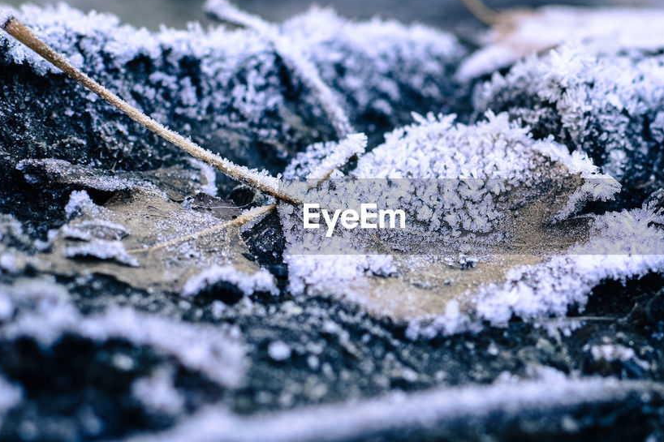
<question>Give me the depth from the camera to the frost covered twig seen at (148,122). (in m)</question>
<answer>0.09 m</answer>
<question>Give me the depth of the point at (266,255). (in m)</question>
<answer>0.08 m</answer>
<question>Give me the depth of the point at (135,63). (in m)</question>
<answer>0.10 m</answer>
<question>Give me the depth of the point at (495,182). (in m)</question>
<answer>0.09 m</answer>
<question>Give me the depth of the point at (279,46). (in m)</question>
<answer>0.11 m</answer>
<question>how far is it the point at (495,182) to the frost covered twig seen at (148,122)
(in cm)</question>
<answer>4 cm</answer>
